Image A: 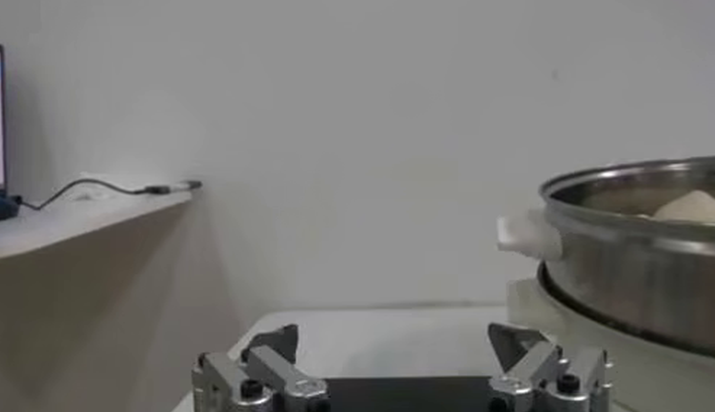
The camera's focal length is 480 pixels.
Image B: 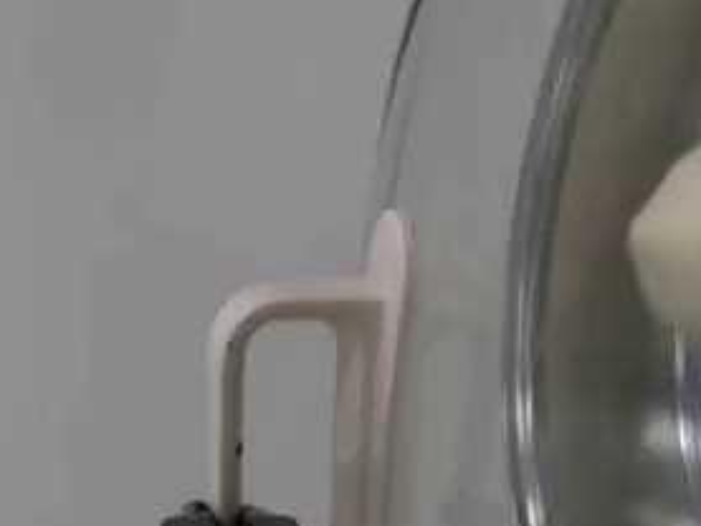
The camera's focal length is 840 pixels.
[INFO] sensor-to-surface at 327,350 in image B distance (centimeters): 55.4
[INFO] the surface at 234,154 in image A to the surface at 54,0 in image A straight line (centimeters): 36.9
